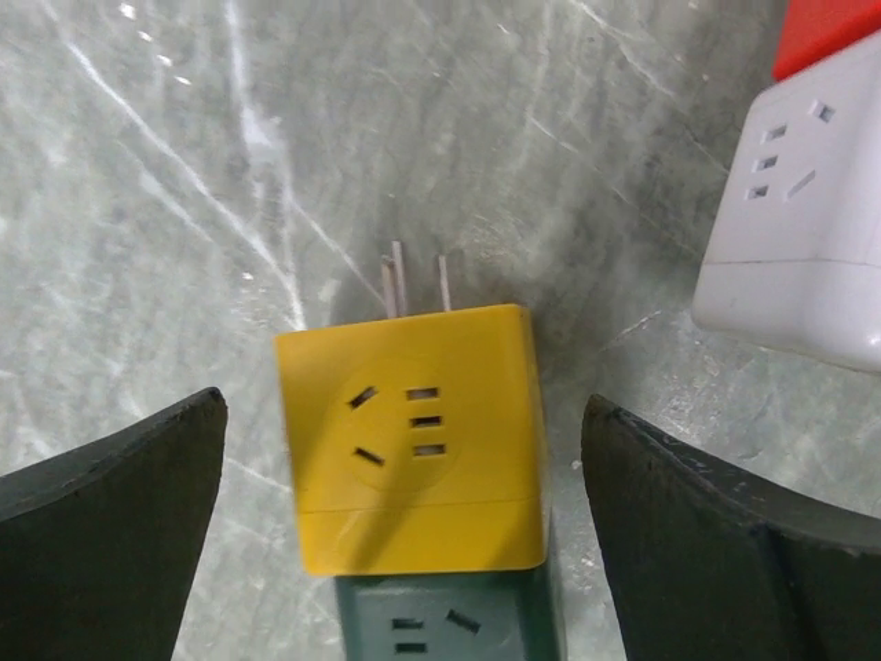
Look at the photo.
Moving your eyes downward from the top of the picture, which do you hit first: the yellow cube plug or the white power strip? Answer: the white power strip
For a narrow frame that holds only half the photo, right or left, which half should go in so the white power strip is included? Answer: right
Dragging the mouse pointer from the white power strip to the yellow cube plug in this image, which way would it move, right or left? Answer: left
